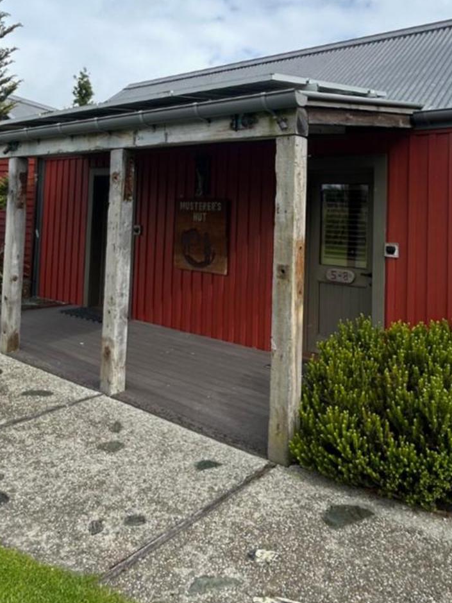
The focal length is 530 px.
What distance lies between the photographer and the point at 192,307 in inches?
285

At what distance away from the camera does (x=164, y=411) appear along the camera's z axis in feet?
15.5

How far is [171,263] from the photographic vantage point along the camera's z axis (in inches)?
292

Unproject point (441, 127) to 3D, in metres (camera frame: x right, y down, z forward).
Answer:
(2.08, -1.69, 4.82)

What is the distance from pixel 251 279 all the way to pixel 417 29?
4.30 m

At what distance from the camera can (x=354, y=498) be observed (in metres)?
3.47

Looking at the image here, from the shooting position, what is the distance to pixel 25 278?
32.4 ft

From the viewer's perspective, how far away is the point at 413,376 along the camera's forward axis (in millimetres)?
3614

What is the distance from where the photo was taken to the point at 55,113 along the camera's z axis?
5.52 metres

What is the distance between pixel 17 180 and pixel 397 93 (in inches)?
175

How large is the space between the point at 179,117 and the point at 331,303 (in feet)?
9.26

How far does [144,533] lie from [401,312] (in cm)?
333

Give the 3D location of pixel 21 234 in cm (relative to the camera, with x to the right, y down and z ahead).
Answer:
(-242, -84, 622)

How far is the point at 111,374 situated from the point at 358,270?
273cm

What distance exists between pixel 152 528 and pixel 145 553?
0.71 ft

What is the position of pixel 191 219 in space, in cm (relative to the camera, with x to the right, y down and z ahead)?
(-47, -116, 704)

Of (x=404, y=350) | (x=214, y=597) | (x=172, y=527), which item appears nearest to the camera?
(x=214, y=597)

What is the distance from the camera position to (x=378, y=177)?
5.27 meters

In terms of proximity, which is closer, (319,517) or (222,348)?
(319,517)

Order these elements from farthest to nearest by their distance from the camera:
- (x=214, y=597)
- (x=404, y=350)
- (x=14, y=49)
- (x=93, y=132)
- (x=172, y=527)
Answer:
1. (x=14, y=49)
2. (x=93, y=132)
3. (x=404, y=350)
4. (x=172, y=527)
5. (x=214, y=597)

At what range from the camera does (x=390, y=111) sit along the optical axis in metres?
4.48

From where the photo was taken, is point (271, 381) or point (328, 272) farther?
point (328, 272)

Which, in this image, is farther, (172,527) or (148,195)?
(148,195)
